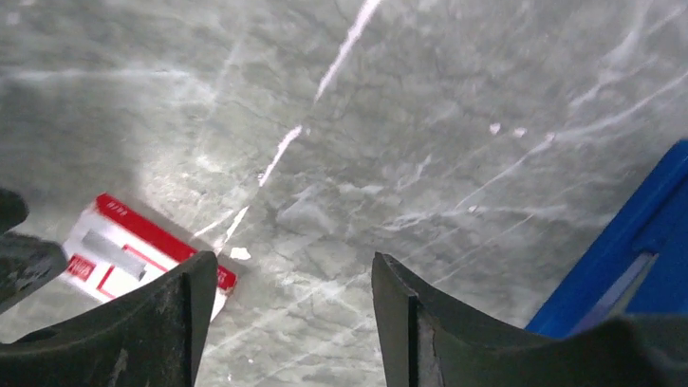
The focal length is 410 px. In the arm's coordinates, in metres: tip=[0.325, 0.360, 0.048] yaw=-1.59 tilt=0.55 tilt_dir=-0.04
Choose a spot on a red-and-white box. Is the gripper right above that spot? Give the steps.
Red-and-white box: pixel (121, 249)
Spot straight below the gripper: (296, 225)
Gap right in the picture ≈ -0.071 m
Gap up in the picture ≈ -0.003 m
Picture right, in the arm's axes = (cos(yaw), sin(yaw)) = (cos(-1.59), sin(-1.59)) = (-0.019, -1.000)
Picture up, in the arm's axes = (-sin(yaw), cos(yaw)) = (1.000, -0.019)
Move = gap right × picture right + gap up × picture up = -0.071 × (-0.019, -1.000) + (-0.003) × (1.000, -0.019) = (-0.002, 0.071) m
Goal = tip + move = (0.325, 0.360) + (-0.002, 0.071) = (0.323, 0.431) m
Distance to move = √((-0.002)² + 0.071²) = 0.071 m
Lined up (within 0.02 m)? 0.071 ≥ 0.02, so no
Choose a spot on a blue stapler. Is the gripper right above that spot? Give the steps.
Blue stapler: pixel (643, 254)
Spot straight below the gripper: (296, 225)
Gap right in the picture ≈ 0.153 m
Gap up in the picture ≈ -0.012 m
Picture right, in the arm's axes = (cos(yaw), sin(yaw)) = (cos(-1.59), sin(-1.59)) = (-0.019, -1.000)
Picture up, in the arm's axes = (-sin(yaw), cos(yaw)) = (1.000, -0.019)
Move = gap right × picture right + gap up × picture up = 0.153 × (-0.019, -1.000) + (-0.012) × (1.000, -0.019) = (-0.015, -0.153) m
Goal = tip + move = (0.325, 0.360) + (-0.015, -0.153) = (0.310, 0.207) m
Distance to move = √((-0.015)² + (-0.153)²) = 0.154 m
Lined up (within 0.02 m)? 0.154 ≥ 0.02, so no
